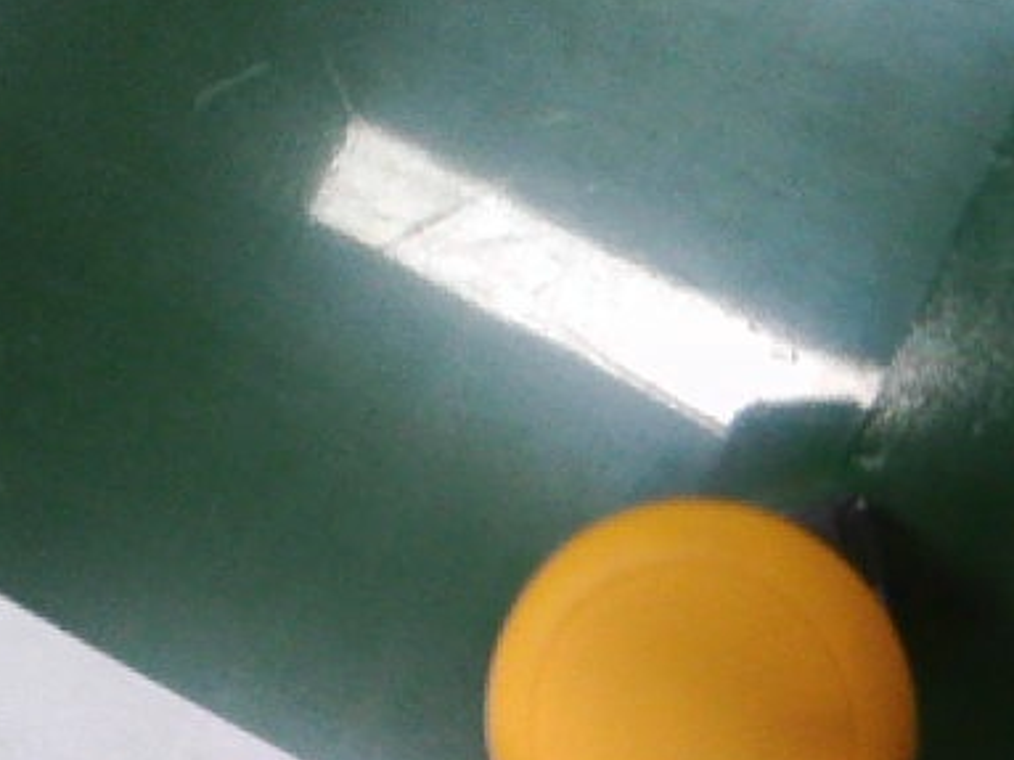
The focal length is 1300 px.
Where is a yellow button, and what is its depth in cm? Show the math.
Pixel: (697, 708)
Edge pixels: (488, 722), (914, 722)
Size in pixels = 914 − 488 = 426 px
True size ≈ 3.8 cm
Depth = focal length × true size ÷ size in pixels = 1300 × 3.8 ÷ 426 = 11.6 cm
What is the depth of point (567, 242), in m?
0.191
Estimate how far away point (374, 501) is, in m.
0.196
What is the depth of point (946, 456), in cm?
18.3
